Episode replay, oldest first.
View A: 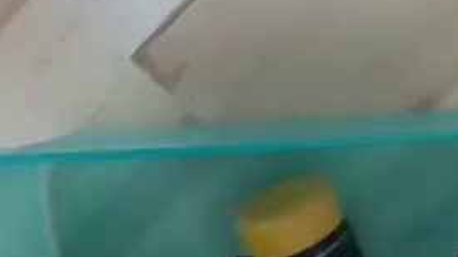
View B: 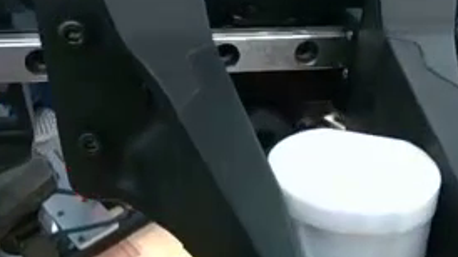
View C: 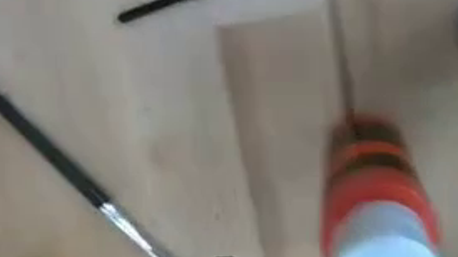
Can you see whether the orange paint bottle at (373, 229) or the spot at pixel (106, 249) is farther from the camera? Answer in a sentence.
My answer is the spot at pixel (106, 249).
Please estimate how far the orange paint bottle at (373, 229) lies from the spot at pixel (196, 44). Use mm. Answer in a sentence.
My estimate is 117 mm.
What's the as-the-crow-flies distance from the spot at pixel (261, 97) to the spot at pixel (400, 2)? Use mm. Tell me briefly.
Best guess: 63 mm.
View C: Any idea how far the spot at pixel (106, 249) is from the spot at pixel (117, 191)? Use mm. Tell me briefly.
29 mm
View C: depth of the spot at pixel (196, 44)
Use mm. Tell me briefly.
Somewhere near 214 mm.
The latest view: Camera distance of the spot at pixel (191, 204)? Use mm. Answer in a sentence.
That's 232 mm.
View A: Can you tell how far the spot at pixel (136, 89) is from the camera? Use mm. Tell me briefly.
Around 187 mm.
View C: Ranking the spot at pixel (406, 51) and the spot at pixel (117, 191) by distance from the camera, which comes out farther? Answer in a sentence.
It's the spot at pixel (117, 191).
